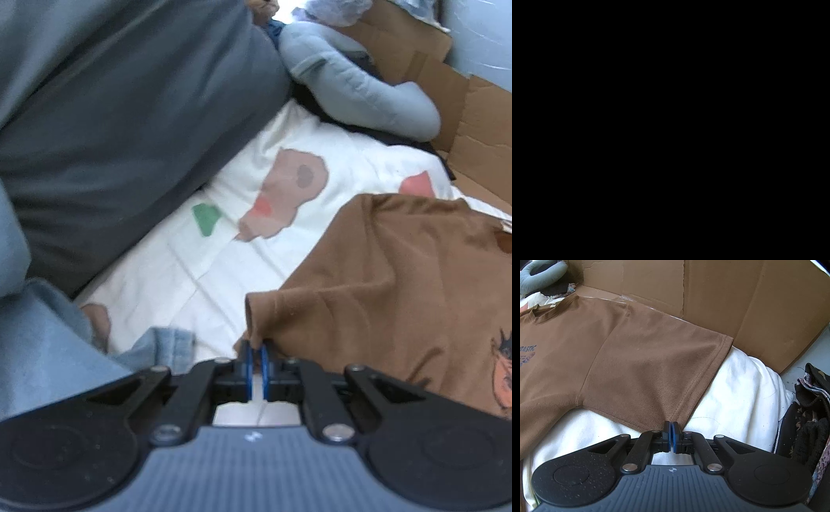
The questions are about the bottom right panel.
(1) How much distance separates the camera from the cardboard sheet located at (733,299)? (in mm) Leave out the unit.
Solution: 182
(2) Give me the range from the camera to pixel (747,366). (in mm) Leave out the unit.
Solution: 203
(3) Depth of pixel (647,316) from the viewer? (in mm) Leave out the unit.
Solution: 250
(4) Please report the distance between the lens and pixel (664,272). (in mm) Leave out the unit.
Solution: 219
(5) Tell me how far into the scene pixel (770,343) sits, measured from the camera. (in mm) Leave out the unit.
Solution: 197
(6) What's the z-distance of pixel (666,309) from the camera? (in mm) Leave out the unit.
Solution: 294
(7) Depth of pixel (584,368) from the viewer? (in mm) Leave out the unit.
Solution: 181
